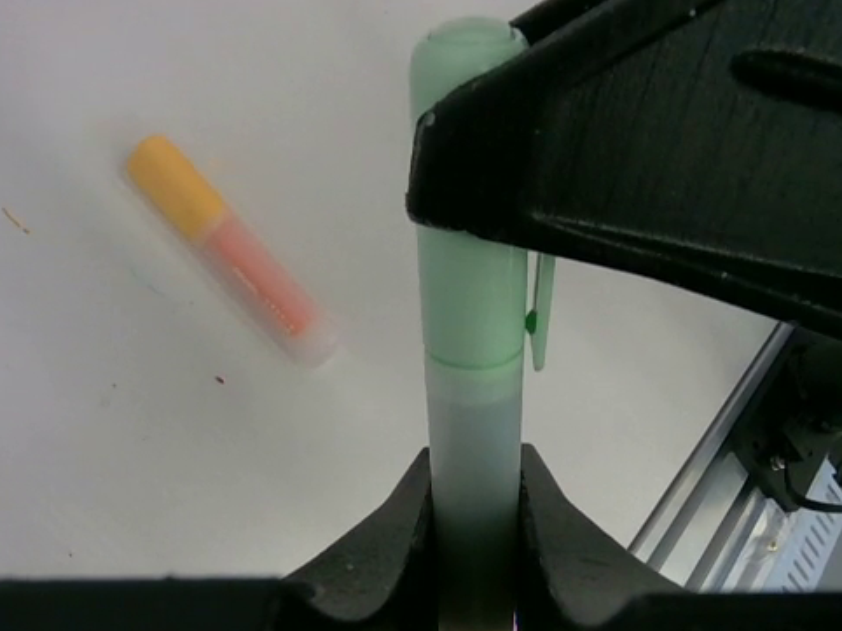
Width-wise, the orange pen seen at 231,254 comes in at 2.3 cm.
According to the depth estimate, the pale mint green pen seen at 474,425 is 9.6 cm from the camera.
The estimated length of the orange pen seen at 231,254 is 11.5 cm.
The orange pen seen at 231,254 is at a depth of 29.2 cm.
